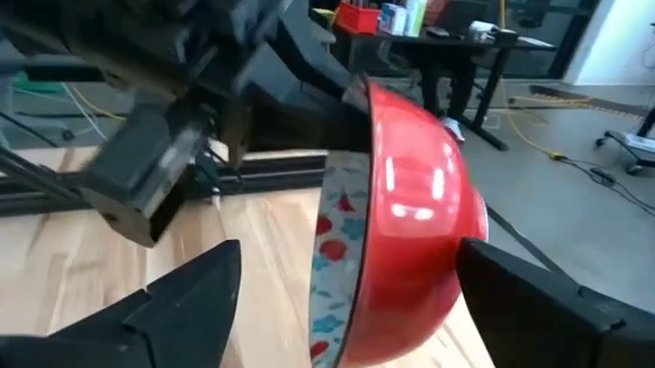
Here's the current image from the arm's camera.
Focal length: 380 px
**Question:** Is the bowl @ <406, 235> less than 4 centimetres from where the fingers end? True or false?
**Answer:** true

